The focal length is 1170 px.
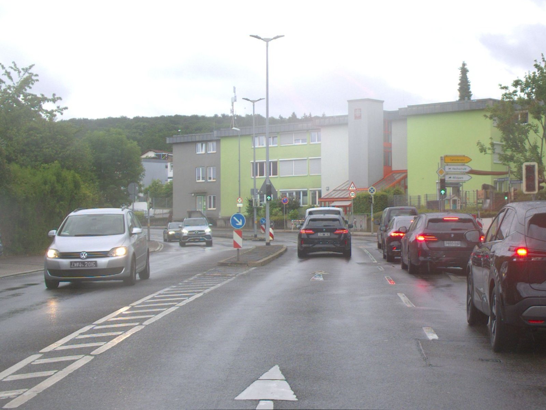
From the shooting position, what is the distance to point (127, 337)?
13.0 meters

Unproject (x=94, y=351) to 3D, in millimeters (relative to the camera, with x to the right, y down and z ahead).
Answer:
(-1782, 1449, 11697)

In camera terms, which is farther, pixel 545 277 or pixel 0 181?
pixel 0 181

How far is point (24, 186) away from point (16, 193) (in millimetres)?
563

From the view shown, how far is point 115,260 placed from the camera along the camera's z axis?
2305cm

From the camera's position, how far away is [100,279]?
23.0 metres

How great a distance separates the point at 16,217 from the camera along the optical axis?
3874 cm

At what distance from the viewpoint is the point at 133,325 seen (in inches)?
567

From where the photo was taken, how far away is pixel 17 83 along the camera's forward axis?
7447 centimetres

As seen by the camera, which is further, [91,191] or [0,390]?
[91,191]

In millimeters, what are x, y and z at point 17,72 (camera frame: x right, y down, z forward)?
(-16234, -8356, 74502)

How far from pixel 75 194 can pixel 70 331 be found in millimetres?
33298

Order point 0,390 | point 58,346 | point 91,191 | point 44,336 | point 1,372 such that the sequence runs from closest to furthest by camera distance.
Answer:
1. point 0,390
2. point 1,372
3. point 58,346
4. point 44,336
5. point 91,191

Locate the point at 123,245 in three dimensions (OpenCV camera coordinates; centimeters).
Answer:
(-295, 79, 2314)

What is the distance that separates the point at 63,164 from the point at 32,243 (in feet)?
24.9

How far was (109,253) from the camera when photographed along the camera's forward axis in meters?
23.1

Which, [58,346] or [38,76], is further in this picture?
[38,76]

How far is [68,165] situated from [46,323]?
3282 centimetres

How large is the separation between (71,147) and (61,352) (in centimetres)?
4634

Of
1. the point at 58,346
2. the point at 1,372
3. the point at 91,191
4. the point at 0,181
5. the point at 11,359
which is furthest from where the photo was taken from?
the point at 91,191

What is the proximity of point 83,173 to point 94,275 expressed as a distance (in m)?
27.8

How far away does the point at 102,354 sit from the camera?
11495 millimetres

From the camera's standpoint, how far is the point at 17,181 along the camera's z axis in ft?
125
